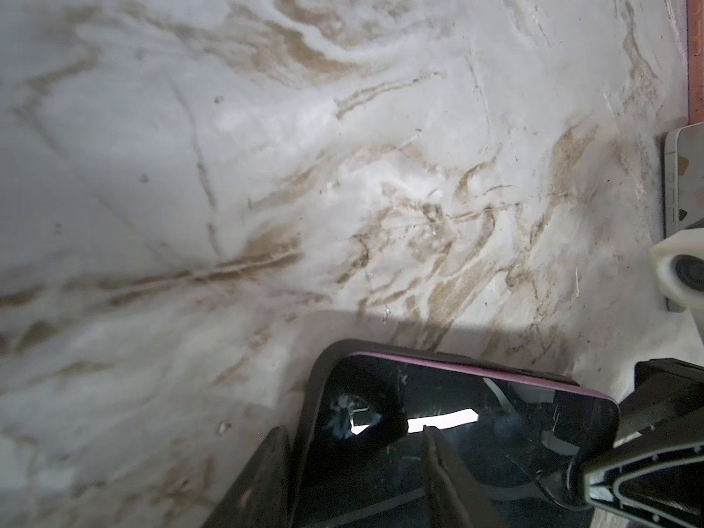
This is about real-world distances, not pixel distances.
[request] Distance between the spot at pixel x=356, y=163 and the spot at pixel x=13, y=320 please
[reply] Approx. 0.098 m
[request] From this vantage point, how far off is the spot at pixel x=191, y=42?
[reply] Approx. 0.085 m
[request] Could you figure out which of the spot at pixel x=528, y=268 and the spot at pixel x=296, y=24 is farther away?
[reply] The spot at pixel x=528, y=268
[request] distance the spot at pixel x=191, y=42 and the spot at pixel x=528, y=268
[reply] Approx. 0.168 m
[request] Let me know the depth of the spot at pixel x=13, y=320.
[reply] Approx. 0.068 m
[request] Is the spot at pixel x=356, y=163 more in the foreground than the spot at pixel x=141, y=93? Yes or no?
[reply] No
